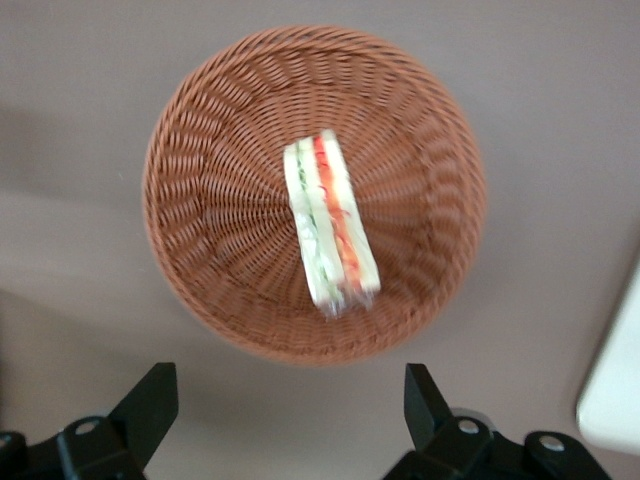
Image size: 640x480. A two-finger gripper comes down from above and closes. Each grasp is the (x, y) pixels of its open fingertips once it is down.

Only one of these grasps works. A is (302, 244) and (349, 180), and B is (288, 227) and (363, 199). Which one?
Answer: B

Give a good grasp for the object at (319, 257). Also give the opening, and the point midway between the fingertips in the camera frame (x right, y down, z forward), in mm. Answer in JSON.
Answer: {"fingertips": [[283, 224], [369, 200]], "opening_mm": 71, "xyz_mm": [2, -26, 309]}

